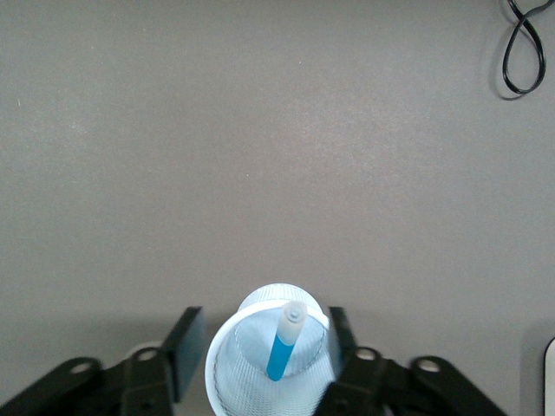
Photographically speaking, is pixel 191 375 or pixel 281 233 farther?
pixel 281 233

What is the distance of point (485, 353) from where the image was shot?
303 millimetres

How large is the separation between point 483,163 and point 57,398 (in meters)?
0.35

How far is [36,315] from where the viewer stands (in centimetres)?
29.6

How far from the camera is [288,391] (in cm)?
26.1

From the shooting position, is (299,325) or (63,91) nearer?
(299,325)

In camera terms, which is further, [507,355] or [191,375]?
[507,355]

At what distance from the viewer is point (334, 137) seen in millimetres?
310

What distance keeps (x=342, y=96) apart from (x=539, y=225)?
0.721 ft

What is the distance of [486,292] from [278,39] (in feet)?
1.00

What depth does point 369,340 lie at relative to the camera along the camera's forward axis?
0.30 meters

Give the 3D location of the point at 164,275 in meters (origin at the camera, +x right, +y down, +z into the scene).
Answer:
(-0.104, 0.059, 0.300)

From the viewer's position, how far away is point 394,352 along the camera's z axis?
0.989ft

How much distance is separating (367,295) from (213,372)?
6.18 inches

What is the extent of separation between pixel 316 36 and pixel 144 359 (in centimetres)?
30.4

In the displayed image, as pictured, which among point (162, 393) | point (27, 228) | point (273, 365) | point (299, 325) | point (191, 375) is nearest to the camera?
point (162, 393)

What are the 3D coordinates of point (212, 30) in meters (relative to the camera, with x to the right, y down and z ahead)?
(-0.063, -0.167, 0.312)

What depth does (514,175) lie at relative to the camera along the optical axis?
312mm

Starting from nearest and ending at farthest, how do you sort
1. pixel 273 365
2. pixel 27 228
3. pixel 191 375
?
pixel 191 375 < pixel 273 365 < pixel 27 228

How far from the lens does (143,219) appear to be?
11.89 inches

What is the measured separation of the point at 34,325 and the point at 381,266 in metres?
0.32

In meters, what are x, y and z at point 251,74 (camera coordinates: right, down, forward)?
(-0.027, -0.125, 0.311)

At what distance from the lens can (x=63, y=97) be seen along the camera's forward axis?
1.003 ft
